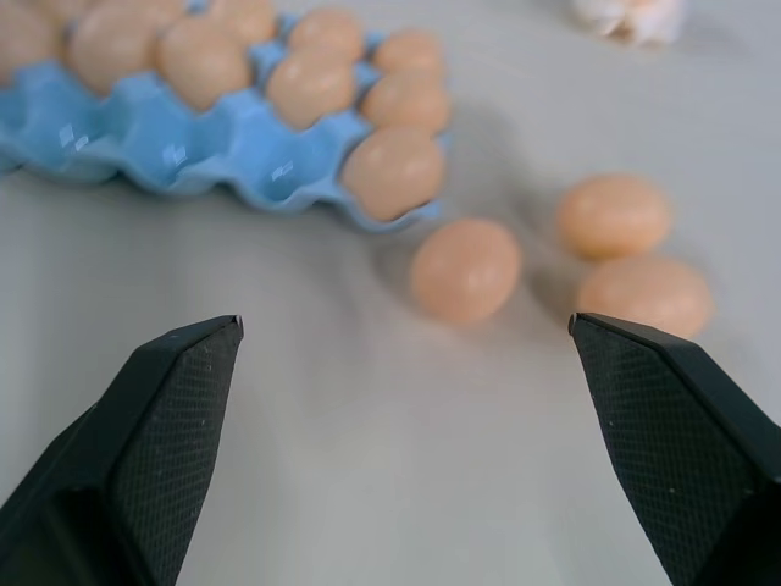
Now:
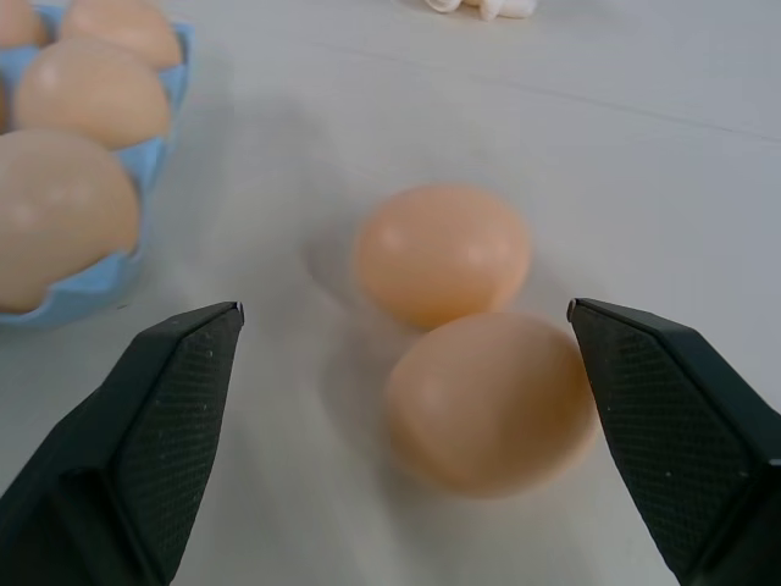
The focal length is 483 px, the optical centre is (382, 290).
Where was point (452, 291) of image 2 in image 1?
[617, 238]
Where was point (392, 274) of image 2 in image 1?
[581, 224]
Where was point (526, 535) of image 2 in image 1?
hidden
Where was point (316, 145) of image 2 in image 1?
[511, 134]
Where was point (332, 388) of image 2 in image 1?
[533, 284]
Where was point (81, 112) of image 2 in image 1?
[401, 101]
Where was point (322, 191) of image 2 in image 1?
[517, 167]
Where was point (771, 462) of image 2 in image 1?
on the gripper
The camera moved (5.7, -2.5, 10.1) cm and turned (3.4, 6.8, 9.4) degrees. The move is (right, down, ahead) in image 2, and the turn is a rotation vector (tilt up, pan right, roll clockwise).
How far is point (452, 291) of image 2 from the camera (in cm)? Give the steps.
Same point in image 1: (617, 238)
Lens distortion: small
With the camera's turn undone = (617, 238) rotated by (-3.4, -6.8, -9.4) degrees = (540, 237)
Shift in x = 540 − 452 = 88 px
Pixels from centre = 540 − 382 = 158 px
Depth = (focal length × move right − pixels from centre × move ahead) / shift = (483 × 5.7 − 158 × 10.1) / 88 = (2753.1 − 1595.8) / 88 = 1157.3 / 88 = 13.2 cm
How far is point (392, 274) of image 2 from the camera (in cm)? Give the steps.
Same point in image 1: (581, 224)
Lens distortion: small
With the camera's turn undone = (581, 224) rotated by (-3.4, -6.8, -9.4) degrees = (505, 229)
Shift in x = 505 − 392 = 113 px
Pixels from centre = 505 − 382 = 123 px
Depth = (focal length × move right − pixels from centre × move ahead) / shift = (483 × 5.7 − 123 × 10.1) / 113 = (2753.1 − 1242.3) / 113 = 1510.8 / 113 = 13.4 cm
